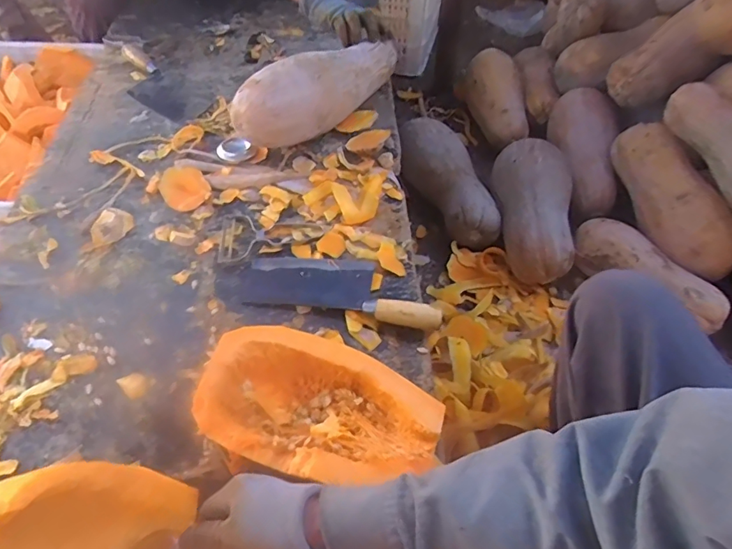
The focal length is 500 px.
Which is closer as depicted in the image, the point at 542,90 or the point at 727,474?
the point at 727,474

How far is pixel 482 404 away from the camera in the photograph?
2.436 feet

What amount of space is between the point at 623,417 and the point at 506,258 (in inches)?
26.72

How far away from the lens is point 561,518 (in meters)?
0.33

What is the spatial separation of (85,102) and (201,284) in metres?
0.51

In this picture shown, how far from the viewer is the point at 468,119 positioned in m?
1.40

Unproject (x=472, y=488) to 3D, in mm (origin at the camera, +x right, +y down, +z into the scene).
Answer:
(77, 154, 359)

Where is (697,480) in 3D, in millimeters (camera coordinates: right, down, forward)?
(171, 106, 259)

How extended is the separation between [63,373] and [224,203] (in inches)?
12.56

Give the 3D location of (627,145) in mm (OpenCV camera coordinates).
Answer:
(561, -276, 1073)

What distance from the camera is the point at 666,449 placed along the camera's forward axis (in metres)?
0.28

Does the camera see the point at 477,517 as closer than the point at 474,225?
Yes

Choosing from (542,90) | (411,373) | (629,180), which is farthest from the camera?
(542,90)

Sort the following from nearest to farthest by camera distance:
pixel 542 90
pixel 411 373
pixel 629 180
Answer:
pixel 411 373 → pixel 629 180 → pixel 542 90

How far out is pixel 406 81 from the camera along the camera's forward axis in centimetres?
156.2

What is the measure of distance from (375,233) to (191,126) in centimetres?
40.0

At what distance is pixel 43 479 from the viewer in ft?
1.04

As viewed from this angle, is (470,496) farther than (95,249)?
No

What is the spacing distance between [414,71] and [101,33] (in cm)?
86.7

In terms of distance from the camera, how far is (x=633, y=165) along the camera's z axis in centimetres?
107.7

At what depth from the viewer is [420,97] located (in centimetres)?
144.7

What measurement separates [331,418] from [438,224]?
682 mm

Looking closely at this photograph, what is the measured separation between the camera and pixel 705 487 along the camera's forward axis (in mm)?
255
